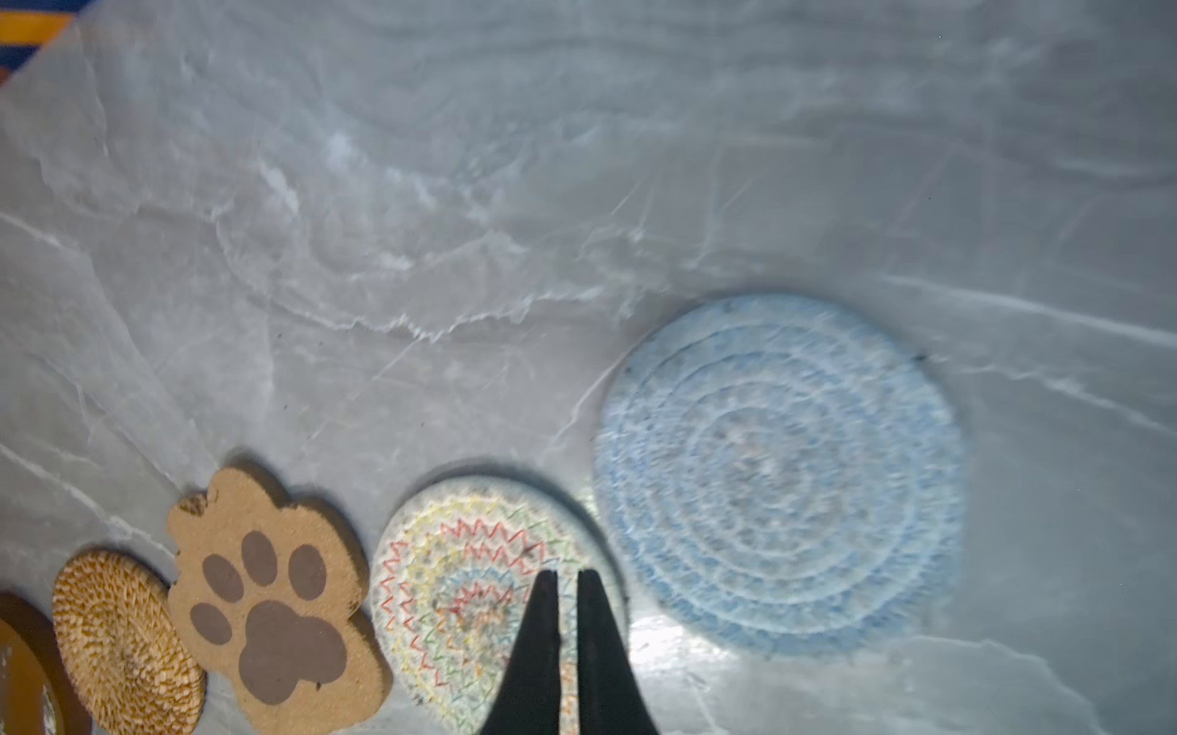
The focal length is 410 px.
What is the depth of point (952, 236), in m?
0.11
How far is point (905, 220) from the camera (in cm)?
11.3
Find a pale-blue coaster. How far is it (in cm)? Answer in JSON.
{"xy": [778, 483], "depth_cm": 12.5}
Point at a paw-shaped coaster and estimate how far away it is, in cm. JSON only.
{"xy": [267, 590], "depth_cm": 18.3}
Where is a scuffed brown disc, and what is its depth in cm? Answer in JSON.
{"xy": [137, 677], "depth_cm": 21.9}
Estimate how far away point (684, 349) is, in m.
0.13
